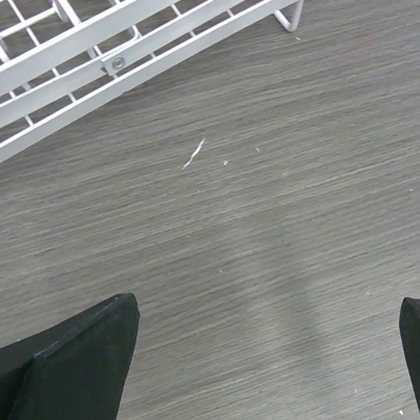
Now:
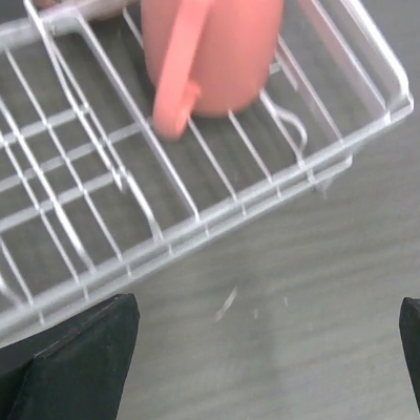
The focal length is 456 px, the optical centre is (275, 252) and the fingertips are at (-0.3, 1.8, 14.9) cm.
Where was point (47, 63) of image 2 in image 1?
out of view
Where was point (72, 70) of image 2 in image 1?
out of view
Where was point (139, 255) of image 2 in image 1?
[81, 84]
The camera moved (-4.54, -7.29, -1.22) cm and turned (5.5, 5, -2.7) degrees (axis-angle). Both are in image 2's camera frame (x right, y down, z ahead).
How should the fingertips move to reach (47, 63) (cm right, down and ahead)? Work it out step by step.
In image 1: out of view, so can't triangulate
Depth by eye ≈ 30.1 cm
Right of the camera ≈ -15.2 cm
Down from the camera ≈ -12.6 cm
From the fingertips = (right, down, depth) − fingertips = (-15.2, -12.6, 30.1) − (-0.3, 1.8, 14.9) = (-14.9, -14.4, 15.2) cm
Between the fingers? no
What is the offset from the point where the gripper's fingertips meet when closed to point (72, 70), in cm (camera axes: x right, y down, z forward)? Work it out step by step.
In image 1: out of view, so can't triangulate
Depth by eye ≈ 30.5 cm
Right of the camera ≈ -13.7 cm
Down from the camera ≈ -12.3 cm
From the fingertips = (right, down, depth) − fingertips = (-13.7, -12.3, 30.5) − (-0.3, 1.8, 14.9) = (-13.4, -14.1, 15.6) cm
Between the fingers? no
